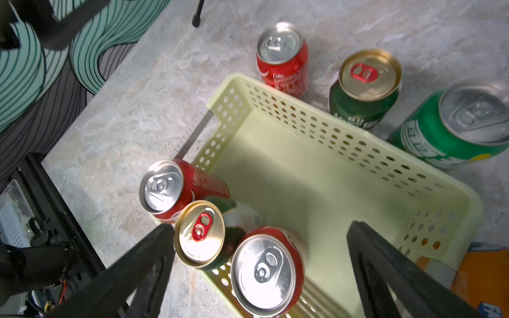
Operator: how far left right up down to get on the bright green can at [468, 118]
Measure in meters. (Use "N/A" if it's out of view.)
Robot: I'd say 0.171 meters to the right and 0.049 meters up.
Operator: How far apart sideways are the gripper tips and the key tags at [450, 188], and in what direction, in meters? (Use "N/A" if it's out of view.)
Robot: N/A
